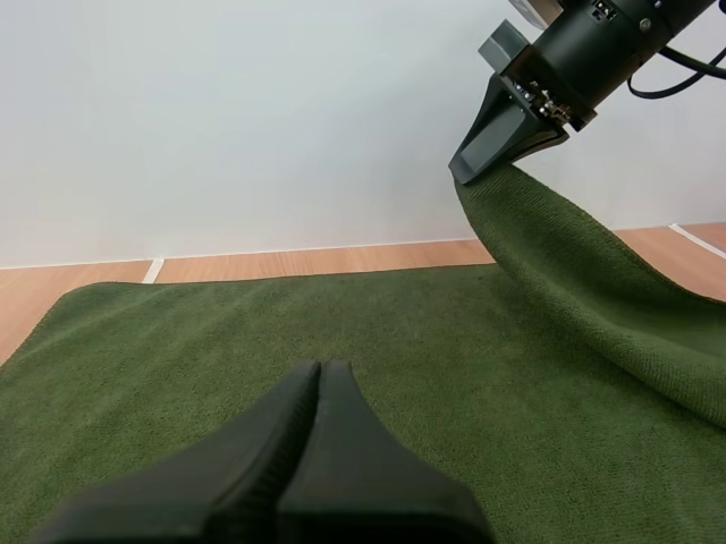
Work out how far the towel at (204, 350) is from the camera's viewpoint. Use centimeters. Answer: 33.9 centimeters.
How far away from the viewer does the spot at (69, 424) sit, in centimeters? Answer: 27.9 centimeters.
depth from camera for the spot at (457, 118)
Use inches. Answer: 17.2 inches.
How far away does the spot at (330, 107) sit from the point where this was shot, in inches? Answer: 16.4 inches.
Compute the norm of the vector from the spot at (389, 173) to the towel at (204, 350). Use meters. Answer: 0.250 meters.
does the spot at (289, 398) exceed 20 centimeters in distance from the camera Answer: Nope.
